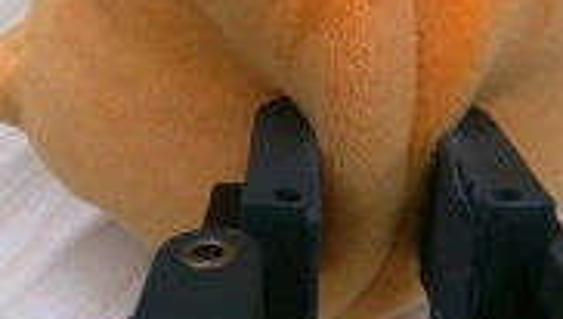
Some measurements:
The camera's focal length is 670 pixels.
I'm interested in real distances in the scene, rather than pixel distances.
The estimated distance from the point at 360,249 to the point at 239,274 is three centimetres.
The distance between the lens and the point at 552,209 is seven centimetres.
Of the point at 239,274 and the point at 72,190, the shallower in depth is the point at 239,274.
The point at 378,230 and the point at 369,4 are three centimetres apart.
